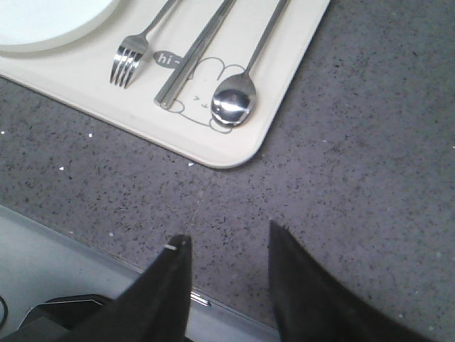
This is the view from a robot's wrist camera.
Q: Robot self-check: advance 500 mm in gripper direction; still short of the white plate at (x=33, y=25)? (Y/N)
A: N.
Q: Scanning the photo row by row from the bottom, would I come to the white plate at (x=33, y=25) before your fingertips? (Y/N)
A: N.
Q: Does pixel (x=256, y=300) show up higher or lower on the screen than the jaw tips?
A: Lower.
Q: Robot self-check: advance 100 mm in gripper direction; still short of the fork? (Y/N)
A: Y.
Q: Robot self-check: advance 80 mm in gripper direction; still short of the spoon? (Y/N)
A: Y.
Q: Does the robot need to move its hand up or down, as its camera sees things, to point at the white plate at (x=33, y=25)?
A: up
